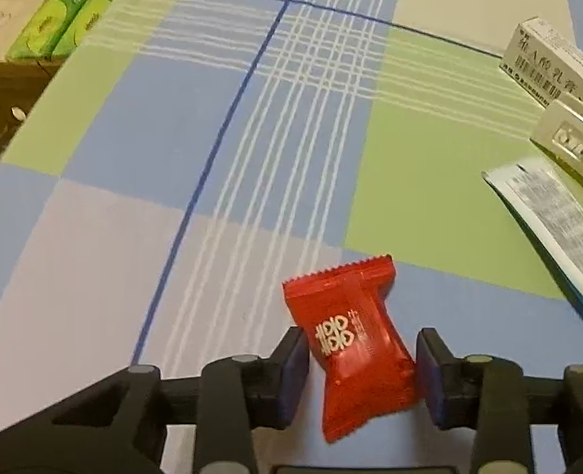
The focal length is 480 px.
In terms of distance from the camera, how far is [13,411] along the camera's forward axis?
17.1cm

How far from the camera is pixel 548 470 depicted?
160mm

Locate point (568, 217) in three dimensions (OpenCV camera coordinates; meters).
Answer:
(0.139, -0.010, 0.212)

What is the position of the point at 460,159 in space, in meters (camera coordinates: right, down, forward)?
(0.090, -0.042, 0.241)

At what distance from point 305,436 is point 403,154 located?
14.8 centimetres

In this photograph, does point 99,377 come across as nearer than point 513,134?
Yes

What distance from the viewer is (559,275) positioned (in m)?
0.210

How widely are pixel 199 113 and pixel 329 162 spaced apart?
0.249ft

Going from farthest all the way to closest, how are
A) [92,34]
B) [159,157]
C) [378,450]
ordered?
[92,34], [159,157], [378,450]

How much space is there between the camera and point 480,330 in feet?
0.646

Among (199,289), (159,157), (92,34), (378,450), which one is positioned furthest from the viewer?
(92,34)

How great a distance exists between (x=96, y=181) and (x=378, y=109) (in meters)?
0.156

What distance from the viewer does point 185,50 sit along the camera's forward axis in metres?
0.272

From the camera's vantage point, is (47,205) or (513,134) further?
(513,134)

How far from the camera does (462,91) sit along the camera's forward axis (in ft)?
0.872

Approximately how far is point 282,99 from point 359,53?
0.206 ft

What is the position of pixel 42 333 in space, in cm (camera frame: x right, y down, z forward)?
(-11.2, 4.3, 18.8)

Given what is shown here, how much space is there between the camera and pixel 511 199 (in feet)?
0.724

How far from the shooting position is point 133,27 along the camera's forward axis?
0.281 metres

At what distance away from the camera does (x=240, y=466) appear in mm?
66

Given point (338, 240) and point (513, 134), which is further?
point (513, 134)

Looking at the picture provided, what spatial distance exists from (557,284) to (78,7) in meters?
0.654
